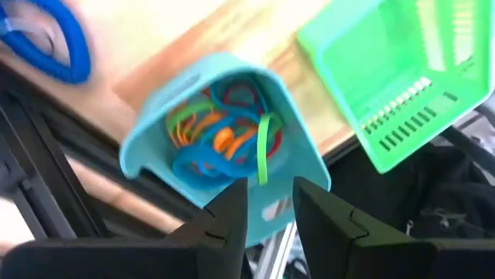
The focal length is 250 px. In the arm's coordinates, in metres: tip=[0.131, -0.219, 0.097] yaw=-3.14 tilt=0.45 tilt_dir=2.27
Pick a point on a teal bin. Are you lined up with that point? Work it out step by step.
Teal bin: pixel (148, 149)
Where the gripper would land: (223, 85)
Gap right in the image ≈ -0.059 m
Gap up in the image ≈ -0.028 m
Image right, in the arm's axes = (cos(yaw), sin(yaw)) = (cos(-3.14), sin(-3.14)) = (-1.000, -0.002)
Image up, in the arm's axes = (-sin(yaw), cos(yaw)) = (0.002, -1.000)
Move = gap right × image right + gap up × image up = -0.059 × (-1.000, -0.002) + (-0.028) × (0.002, -1.000) = (0.059, 0.028) m
Target = tip + move = (0.131, -0.219) + (0.059, 0.028) = (0.190, -0.191) m
Length of the move = √(0.059² + 0.028²) = 0.065 m
Lined up (within 0.02 m)? 0.065 ≥ 0.02, so no
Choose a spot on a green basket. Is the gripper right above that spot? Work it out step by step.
Green basket: pixel (397, 50)
Where the gripper would land: (223, 85)
Gap right in the image ≈ 0.164 m
Gap up in the image ≈ 0.005 m
Image right, in the arm's axes = (cos(yaw), sin(yaw)) = (cos(-3.14), sin(-3.14)) = (-1.000, -0.002)
Image up, in the arm's axes = (-sin(yaw), cos(yaw)) = (0.002, -1.000)
Move = gap right × image right + gap up × image up = 0.164 × (-1.000, -0.002) + 0.005 × (0.002, -1.000) = (-0.164, -0.005) m
Target = tip + move = (0.131, -0.219) + (-0.164, -0.005) = (-0.033, -0.224) m
Length of the move = √((-0.164)² + (-0.005)²) = 0.164 m
Lined up (within 0.02 m)? 0.164 ≥ 0.02, so no
